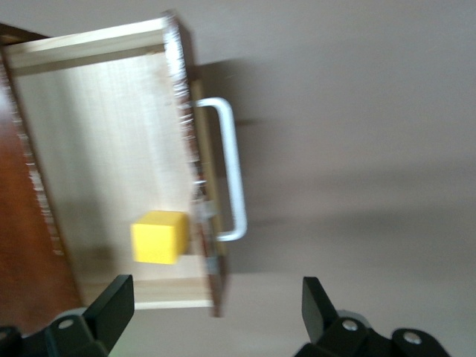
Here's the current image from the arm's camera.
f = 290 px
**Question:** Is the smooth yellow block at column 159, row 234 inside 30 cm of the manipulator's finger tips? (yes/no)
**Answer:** yes

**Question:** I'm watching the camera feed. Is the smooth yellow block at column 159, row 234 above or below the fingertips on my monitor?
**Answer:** above

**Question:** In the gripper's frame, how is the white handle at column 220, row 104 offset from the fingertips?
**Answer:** left: 0.9 cm, then up: 12.3 cm, then forward: 16.4 cm

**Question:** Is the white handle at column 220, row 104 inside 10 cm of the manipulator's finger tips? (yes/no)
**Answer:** no

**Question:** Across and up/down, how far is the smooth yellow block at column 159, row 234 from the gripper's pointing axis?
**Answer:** left: 8.1 cm, then down: 2.4 cm

